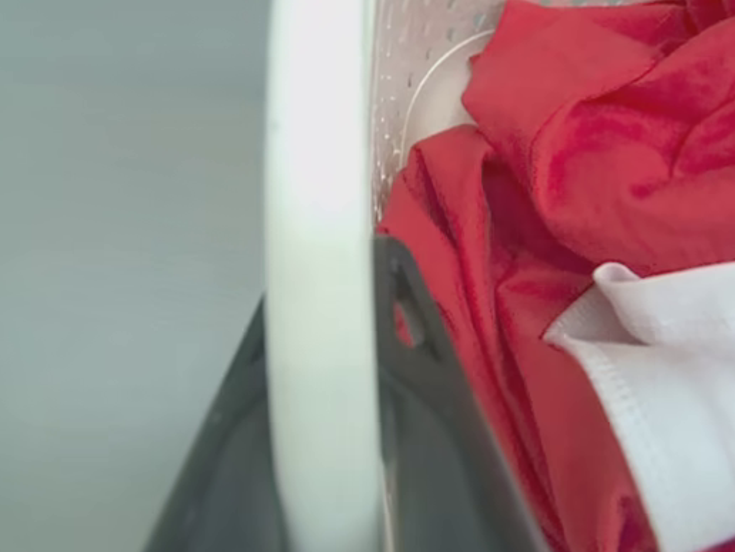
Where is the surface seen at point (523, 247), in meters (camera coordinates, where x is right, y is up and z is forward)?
(0.041, 0.008, 0.183)

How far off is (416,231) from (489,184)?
0.029 m

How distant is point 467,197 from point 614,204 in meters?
0.035

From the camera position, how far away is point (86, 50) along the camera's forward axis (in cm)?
30.7

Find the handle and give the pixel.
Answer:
(315, 47)

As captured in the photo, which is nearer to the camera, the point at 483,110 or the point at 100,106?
the point at 483,110

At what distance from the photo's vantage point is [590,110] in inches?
7.08

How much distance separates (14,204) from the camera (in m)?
0.298

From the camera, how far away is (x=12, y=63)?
12.14 inches

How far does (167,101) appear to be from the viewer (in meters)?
0.292

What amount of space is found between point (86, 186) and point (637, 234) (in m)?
0.226

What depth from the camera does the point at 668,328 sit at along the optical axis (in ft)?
0.483

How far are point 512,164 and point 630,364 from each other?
63 millimetres

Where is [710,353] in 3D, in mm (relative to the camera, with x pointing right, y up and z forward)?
(69, -15, 142)

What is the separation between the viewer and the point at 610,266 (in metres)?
0.161

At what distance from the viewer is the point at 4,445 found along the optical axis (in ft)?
0.872
